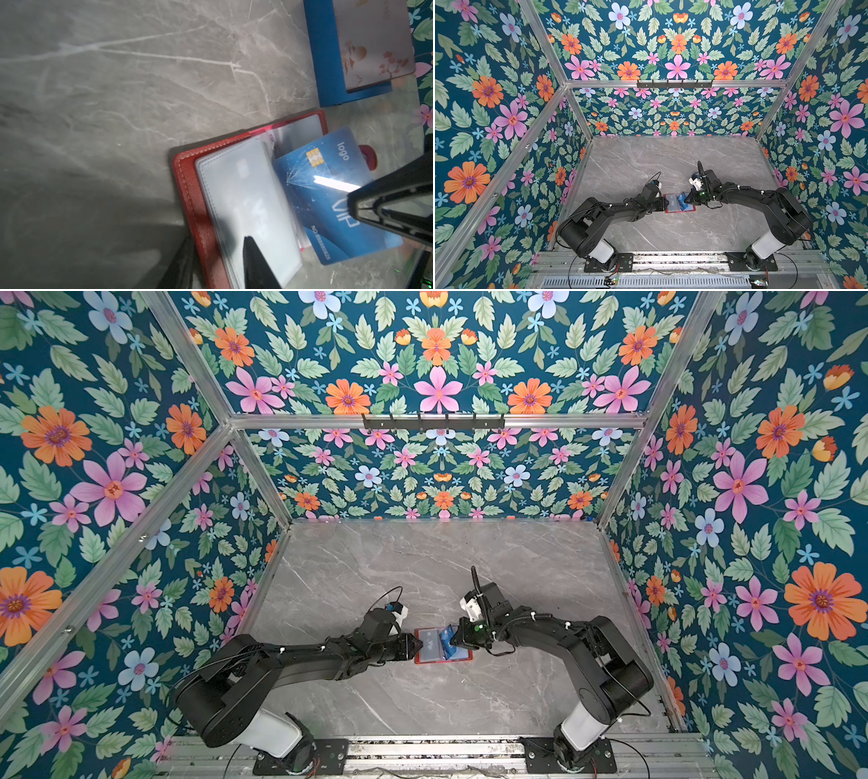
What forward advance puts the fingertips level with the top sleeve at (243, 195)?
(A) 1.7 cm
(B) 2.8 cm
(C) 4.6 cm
B
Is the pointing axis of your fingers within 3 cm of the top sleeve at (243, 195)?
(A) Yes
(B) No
A
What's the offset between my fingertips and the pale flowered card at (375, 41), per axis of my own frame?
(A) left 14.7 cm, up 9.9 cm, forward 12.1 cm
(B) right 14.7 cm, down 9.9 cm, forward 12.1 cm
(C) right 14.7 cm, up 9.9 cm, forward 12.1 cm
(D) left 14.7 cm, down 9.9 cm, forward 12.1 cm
C
